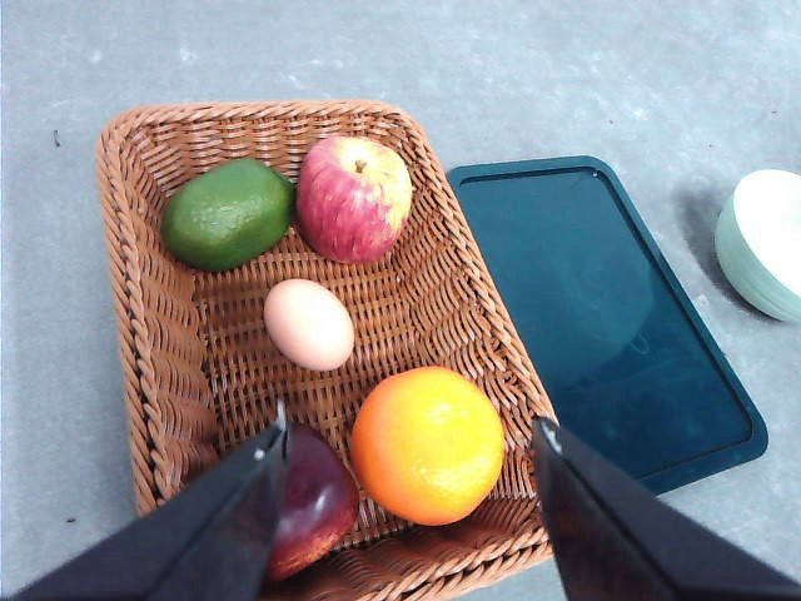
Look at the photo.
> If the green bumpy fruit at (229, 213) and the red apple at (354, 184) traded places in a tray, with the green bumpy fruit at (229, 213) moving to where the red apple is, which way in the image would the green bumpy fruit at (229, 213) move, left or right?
right
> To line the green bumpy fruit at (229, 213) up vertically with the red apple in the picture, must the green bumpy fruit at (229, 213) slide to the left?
no
